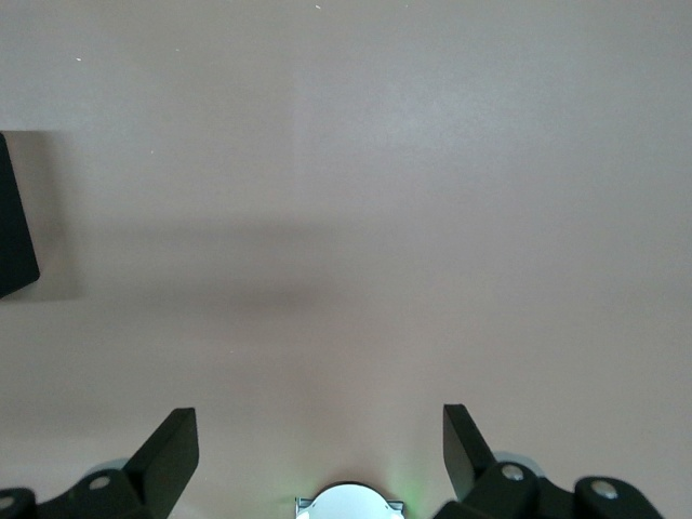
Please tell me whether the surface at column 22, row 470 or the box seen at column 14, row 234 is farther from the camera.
The surface at column 22, row 470
